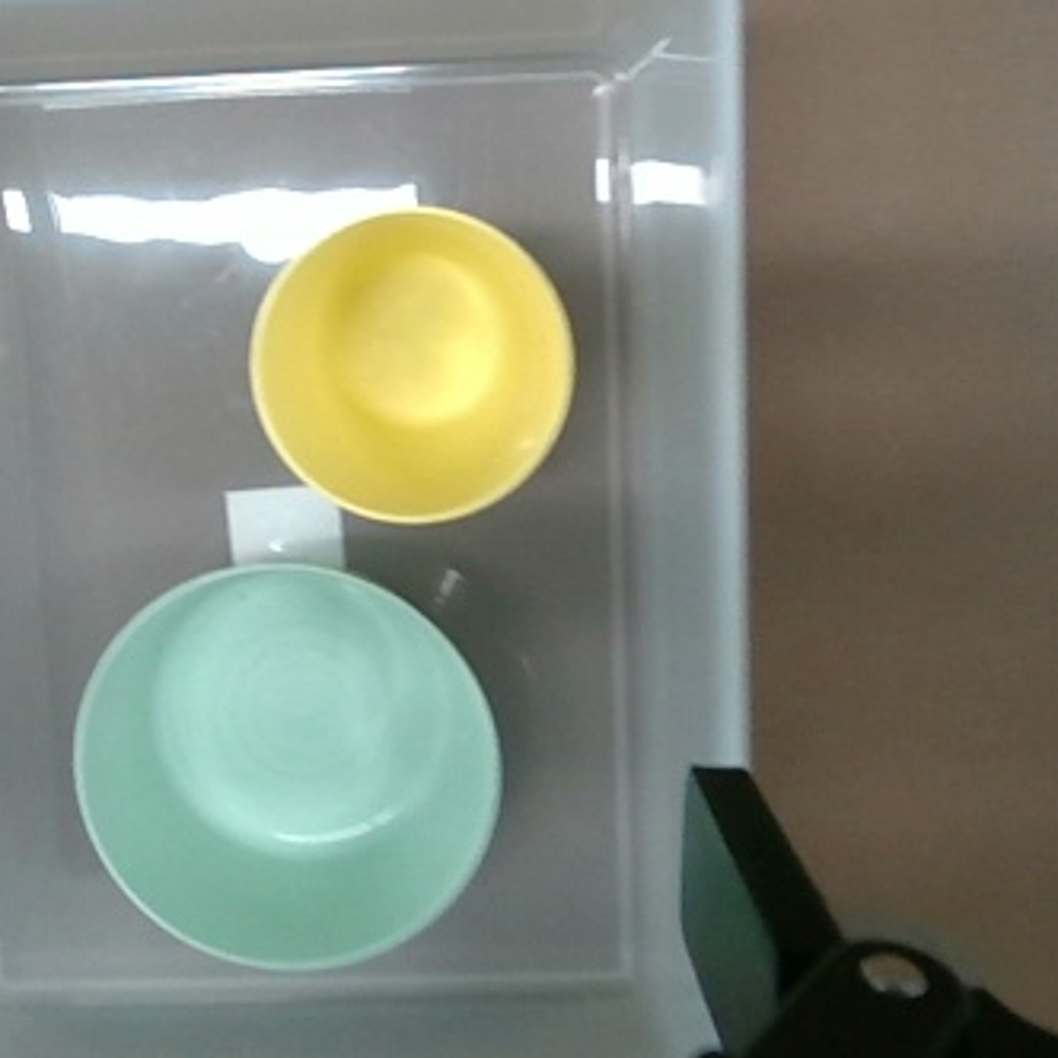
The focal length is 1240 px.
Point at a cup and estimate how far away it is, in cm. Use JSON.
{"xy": [415, 364], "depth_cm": 37.9}
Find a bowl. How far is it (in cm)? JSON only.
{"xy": [288, 766], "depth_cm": 39.7}
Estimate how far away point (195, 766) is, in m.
0.397
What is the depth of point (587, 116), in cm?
37.5
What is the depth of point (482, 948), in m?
0.402
